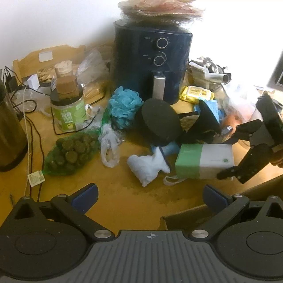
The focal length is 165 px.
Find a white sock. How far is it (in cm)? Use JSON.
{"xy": [148, 165], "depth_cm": 34.7}
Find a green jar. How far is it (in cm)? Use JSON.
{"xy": [67, 108], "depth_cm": 37.4}
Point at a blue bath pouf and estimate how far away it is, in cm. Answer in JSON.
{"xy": [124, 106], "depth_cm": 40.4}
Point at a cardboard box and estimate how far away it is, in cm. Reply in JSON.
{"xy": [278, 188], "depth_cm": 23.8}
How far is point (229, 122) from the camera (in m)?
0.486
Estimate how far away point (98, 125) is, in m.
0.428
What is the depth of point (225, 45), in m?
0.735
